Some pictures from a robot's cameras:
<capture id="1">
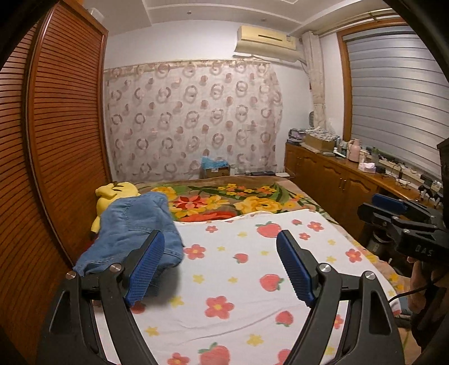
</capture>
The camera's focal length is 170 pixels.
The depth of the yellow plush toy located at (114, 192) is 0.89 m.
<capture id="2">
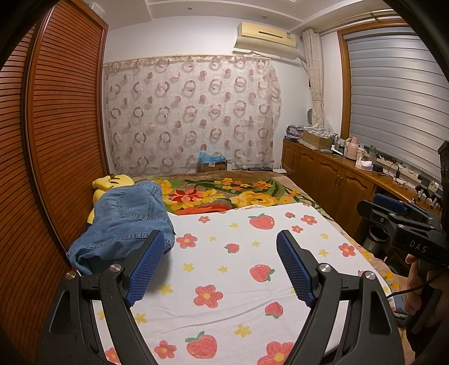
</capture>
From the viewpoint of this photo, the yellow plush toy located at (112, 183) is 0.93 m away.
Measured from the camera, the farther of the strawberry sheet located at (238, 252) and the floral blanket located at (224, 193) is the floral blanket.
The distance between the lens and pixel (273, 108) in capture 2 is 1.97 m.
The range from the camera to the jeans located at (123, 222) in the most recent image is 0.30 m.
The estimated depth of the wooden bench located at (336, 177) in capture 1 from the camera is 1.35 m.
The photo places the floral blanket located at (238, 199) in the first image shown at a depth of 1.20 m.
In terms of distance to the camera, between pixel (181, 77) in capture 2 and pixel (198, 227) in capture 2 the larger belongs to pixel (181, 77) in capture 2.
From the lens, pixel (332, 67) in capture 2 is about 1.41 m away.
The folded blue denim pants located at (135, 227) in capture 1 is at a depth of 0.32 m.
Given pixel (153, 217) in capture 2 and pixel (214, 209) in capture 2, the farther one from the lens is pixel (214, 209) in capture 2.
